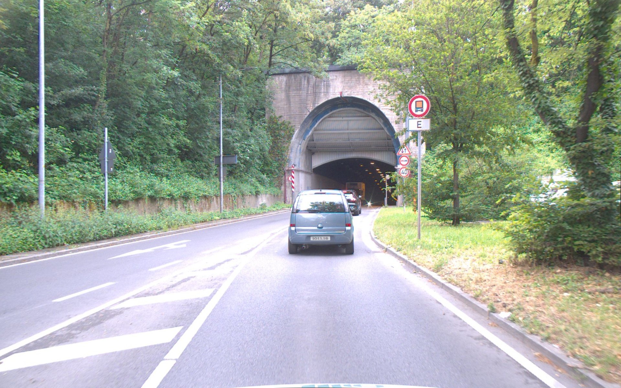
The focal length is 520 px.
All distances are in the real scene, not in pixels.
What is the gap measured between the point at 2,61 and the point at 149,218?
7.38 meters

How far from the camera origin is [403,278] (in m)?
9.55

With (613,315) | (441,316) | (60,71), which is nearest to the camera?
(613,315)

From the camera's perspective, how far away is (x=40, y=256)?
41.2 ft

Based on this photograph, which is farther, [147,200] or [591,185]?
[147,200]

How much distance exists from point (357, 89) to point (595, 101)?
43.3 meters

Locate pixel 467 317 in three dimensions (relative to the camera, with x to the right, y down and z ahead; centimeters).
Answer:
(191, 152, 657)

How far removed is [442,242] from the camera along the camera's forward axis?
519 inches

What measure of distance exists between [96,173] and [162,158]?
7297 millimetres

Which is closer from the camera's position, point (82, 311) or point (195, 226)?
point (82, 311)

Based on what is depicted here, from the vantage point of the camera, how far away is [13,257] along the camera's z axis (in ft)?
40.8

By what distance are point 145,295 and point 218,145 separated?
29624mm

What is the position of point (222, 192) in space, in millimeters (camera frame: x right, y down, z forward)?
(-5499, 104, 30932)

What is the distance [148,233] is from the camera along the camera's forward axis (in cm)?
1958

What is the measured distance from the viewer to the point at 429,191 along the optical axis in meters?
19.7

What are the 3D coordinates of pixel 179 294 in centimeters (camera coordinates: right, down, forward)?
(-213, 153, 814)

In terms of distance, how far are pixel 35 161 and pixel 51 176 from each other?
1061 mm

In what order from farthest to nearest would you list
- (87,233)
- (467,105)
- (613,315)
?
(467,105)
(87,233)
(613,315)

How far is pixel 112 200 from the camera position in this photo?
64.1 ft

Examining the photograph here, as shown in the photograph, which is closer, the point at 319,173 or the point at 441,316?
the point at 441,316

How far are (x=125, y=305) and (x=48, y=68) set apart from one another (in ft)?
45.5

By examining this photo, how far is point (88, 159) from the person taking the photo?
20.9m

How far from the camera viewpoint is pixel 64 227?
15.3 meters
